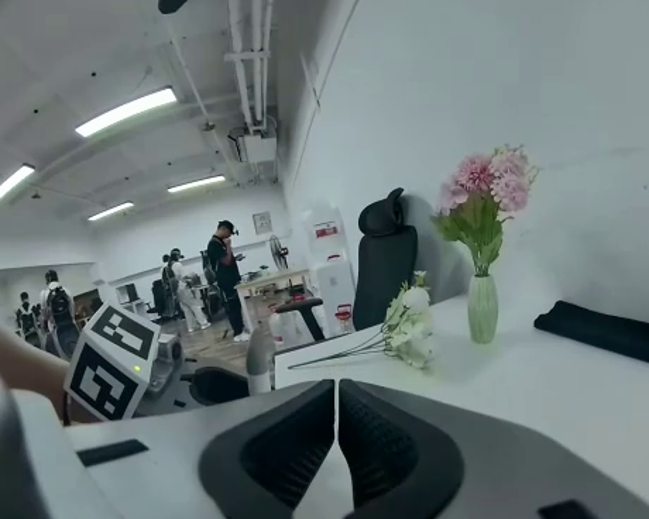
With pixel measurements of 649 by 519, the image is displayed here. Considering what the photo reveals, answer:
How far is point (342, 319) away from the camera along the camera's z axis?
1481mm

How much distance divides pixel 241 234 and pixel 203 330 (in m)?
2.262

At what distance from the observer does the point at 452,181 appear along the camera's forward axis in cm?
27.6

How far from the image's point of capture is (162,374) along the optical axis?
159 mm

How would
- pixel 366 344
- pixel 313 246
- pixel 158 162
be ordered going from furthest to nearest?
pixel 158 162, pixel 313 246, pixel 366 344

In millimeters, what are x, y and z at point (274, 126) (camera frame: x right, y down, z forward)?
(-818, -2145, 3141)

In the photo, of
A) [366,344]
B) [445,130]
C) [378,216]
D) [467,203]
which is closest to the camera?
[467,203]

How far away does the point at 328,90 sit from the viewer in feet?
4.378

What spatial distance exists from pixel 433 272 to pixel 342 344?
1.662ft

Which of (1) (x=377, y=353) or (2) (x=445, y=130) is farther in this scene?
(2) (x=445, y=130)

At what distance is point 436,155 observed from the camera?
618mm

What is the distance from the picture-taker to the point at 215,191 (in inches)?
184.21

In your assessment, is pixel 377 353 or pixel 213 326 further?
pixel 213 326

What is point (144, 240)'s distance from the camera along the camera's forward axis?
4469 millimetres

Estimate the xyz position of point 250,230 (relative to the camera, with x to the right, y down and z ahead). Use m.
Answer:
(-1.712, -0.680, 4.827)

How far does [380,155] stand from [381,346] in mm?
880

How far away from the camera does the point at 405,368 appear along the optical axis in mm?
316

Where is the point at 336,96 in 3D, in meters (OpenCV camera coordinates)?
(0.063, -1.075, 1.231)

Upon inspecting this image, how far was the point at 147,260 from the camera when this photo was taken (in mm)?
4504

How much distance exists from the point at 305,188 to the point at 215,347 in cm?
257.1

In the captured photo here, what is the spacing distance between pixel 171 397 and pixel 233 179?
5.365 meters

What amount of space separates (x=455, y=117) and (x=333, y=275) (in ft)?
4.370

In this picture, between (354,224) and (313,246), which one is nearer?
(354,224)
